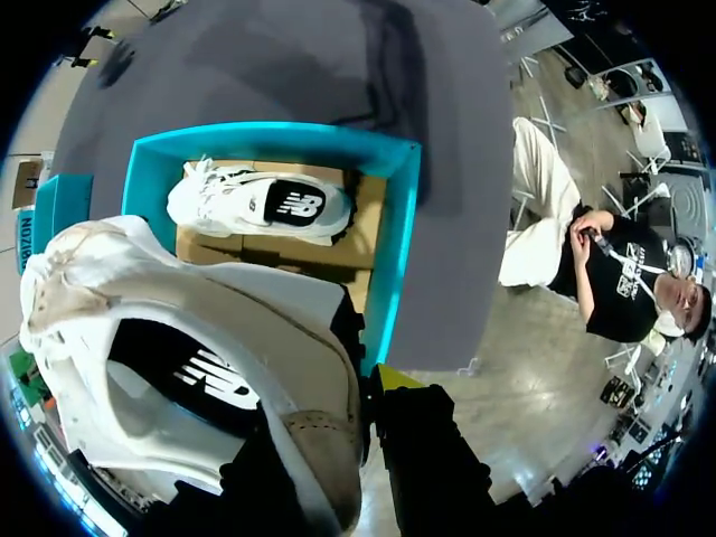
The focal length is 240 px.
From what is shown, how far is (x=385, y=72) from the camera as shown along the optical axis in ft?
0.985

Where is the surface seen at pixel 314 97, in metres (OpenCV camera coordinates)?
(-0.068, -0.290, 0.307)

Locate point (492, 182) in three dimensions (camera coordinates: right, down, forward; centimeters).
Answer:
(24.4, -16.3, 35.0)

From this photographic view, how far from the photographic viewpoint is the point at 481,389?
4.556 ft

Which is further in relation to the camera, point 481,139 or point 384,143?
point 481,139

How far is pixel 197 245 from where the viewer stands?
1.110 ft

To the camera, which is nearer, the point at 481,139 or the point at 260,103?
the point at 260,103

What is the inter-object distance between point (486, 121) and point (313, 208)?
0.361 m

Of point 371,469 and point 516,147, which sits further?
point 371,469

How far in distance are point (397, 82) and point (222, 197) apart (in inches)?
13.44

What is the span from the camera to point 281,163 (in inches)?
12.68

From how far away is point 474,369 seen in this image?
4.414 feet

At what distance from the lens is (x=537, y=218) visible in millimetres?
1147

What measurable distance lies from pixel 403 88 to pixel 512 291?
4.489ft

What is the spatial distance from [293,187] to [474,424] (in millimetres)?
2069

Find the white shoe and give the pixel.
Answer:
(190,358)

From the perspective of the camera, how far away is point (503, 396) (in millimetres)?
1428

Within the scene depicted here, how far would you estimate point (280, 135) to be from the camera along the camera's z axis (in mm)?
212
